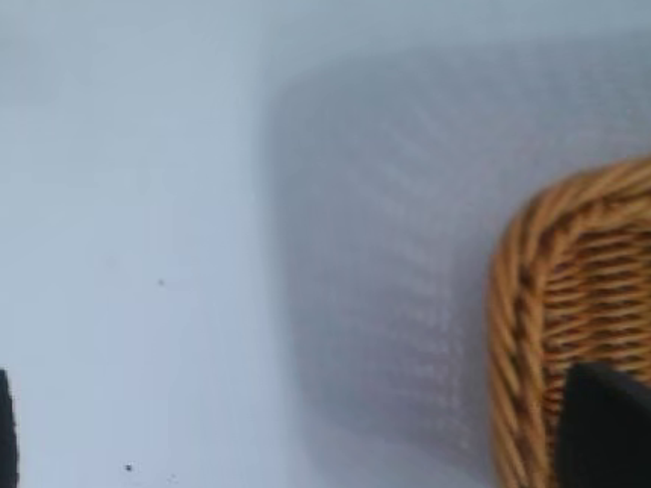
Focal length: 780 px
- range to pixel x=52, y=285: 291 mm
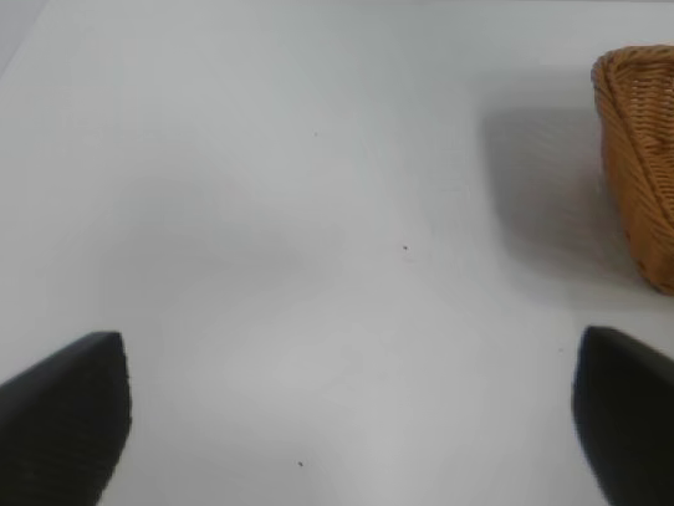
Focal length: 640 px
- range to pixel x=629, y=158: 415 mm
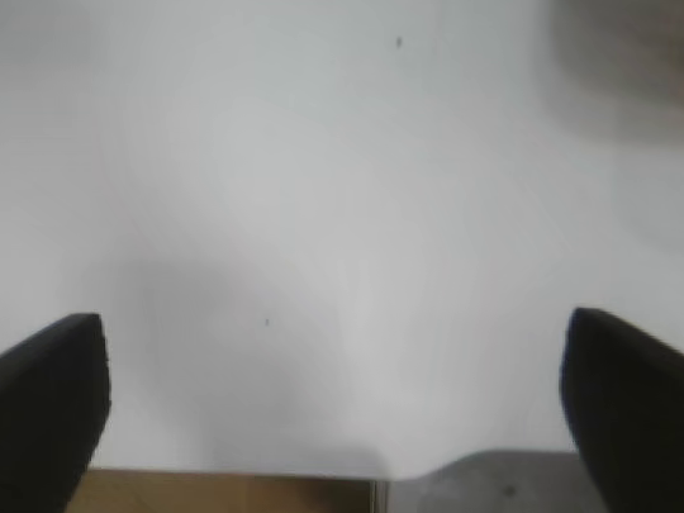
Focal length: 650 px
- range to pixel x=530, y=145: 323 mm
